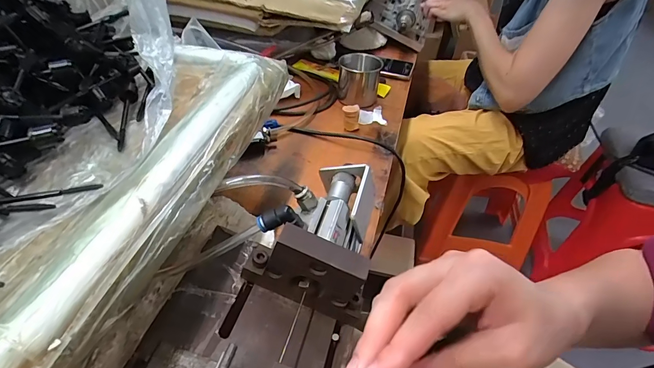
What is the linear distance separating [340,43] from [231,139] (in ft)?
1.847

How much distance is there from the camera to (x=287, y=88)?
630 mm

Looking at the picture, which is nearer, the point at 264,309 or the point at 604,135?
the point at 264,309

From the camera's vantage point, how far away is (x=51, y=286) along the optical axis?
0.171 meters

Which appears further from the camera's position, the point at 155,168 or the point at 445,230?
the point at 445,230

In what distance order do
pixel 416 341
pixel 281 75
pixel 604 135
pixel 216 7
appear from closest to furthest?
pixel 416 341
pixel 281 75
pixel 216 7
pixel 604 135

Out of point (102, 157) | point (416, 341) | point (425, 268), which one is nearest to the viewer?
point (416, 341)

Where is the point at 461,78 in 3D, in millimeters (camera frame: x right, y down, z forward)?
(403, -318, 1068)

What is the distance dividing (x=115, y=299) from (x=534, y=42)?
0.740 m

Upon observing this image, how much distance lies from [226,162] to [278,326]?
0.137 m

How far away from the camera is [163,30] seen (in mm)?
314

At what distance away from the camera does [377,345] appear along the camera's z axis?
0.176 metres

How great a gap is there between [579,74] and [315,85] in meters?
0.525

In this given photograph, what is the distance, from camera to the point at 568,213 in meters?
1.248

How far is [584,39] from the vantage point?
648 mm

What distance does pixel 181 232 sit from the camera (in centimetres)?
23.2

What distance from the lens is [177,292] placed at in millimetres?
274

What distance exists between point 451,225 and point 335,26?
75.8 cm

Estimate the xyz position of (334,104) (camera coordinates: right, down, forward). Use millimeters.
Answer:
(14, -139, 619)

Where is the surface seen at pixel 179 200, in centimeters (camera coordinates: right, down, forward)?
(-9.8, 1.1, 23.7)

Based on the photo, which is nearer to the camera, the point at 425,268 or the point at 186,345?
the point at 425,268

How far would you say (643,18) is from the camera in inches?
26.35

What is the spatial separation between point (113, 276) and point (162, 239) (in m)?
0.037
